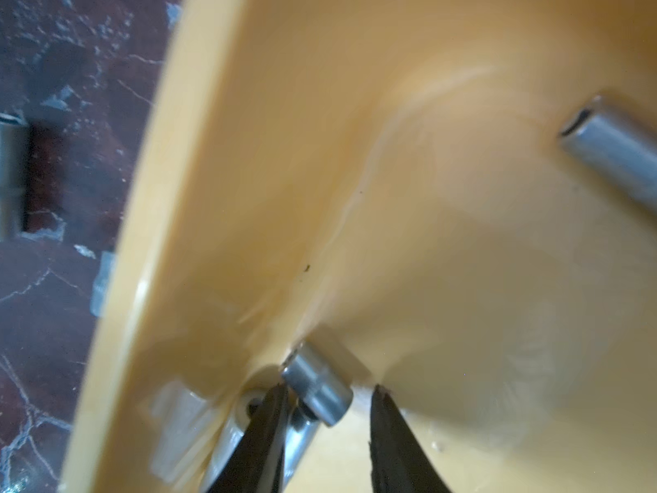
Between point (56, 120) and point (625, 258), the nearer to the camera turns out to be point (625, 258).
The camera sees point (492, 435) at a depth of 4 inches.
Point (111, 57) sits 4 inches from the camera.
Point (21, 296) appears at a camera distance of 5 inches.
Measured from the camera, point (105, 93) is 4 inches away.
